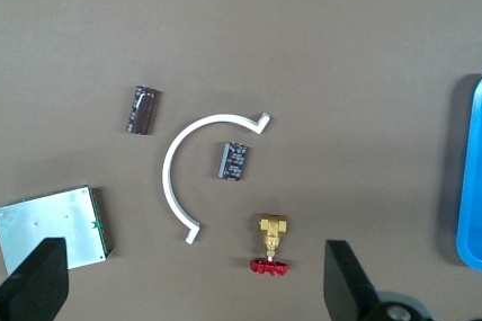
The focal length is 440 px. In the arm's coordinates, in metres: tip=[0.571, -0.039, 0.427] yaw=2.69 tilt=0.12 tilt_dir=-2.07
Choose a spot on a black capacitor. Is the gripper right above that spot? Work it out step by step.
Black capacitor: at (234, 160)
Where the gripper would land: (215, 153)
Error right in the picture ≈ 0.026 m
Error up in the picture ≈ -0.008 m
Picture right, in the arm's axes = (cos(yaw), sin(yaw)) = (cos(2.69), sin(2.69)) = (-0.900, 0.436)
Picture up, in the arm's axes = (-sin(yaw), cos(yaw)) = (-0.436, -0.900)
Move = error right · picture right + error up · picture up = 0.026 · (-0.900, 0.436) + (-0.008) · (-0.436, -0.900) = (-0.020, 0.019) m
Goal = tip + move = (0.571, -0.039) + (-0.020, 0.019) = (0.551, -0.020) m
Distance to move = √((-0.020)² + 0.019²) = 0.028 m
Lined up (within 0.02 m)? 0.028 ≥ 0.02, so no
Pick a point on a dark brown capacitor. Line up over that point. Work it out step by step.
Dark brown capacitor: at (142, 109)
Where the gripper would land: (215, 153)
Error right in the picture ≈ -0.095 m
Error up in the picture ≈ 0.062 m
Picture right, in the arm's axes = (cos(yaw), sin(yaw)) = (cos(2.69), sin(2.69)) = (-0.900, 0.436)
Picture up, in the arm's axes = (-sin(yaw), cos(yaw)) = (-0.436, -0.900)
Move = error right · picture right + error up · picture up = -0.095 · (-0.900, 0.436) + 0.062 · (-0.436, -0.900) = (0.058, -0.097) m
Goal = tip + move = (0.571, -0.039) + (0.058, -0.097) = (0.629, -0.136) m
Distance to move = √(0.058² + (-0.097)²) = 0.113 m
Lined up before the move (within 0.02 m)? 0.113 ≥ 0.02, so no
